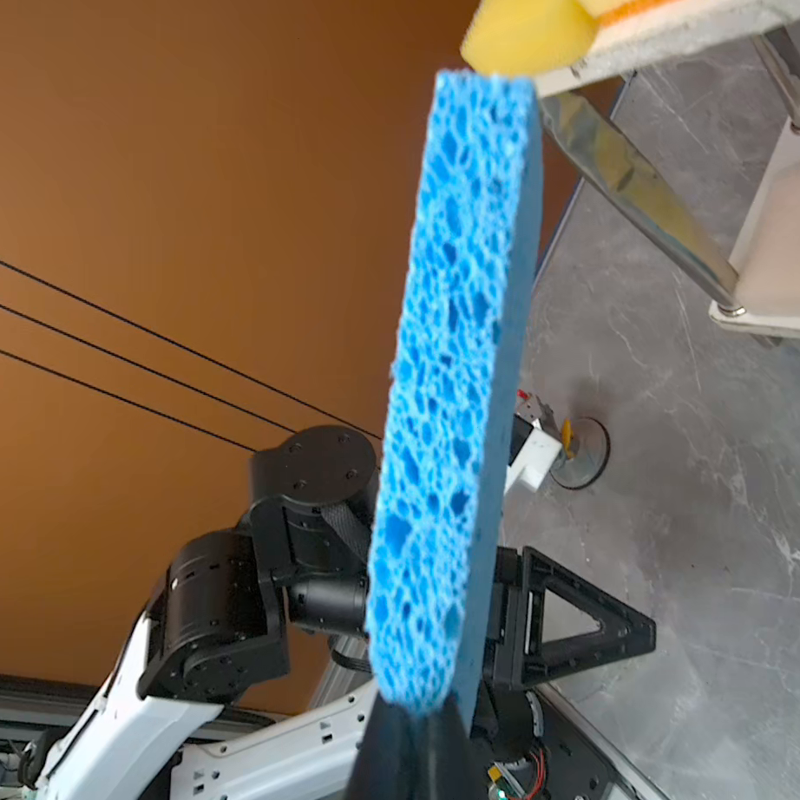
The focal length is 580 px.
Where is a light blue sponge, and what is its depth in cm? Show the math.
Location: (482, 162)
Opposite edges: (411, 709), (495, 78)
Size in pixels = √((495 − 411)² + (709 − 78)²) = 637 px
Real size ≈ 8.4 cm
Depth = focal length × real size / size in pixels = 580 × 8.4 / 637 = 7.6 cm
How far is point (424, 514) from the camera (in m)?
0.084
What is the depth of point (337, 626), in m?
0.339
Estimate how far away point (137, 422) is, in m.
0.630
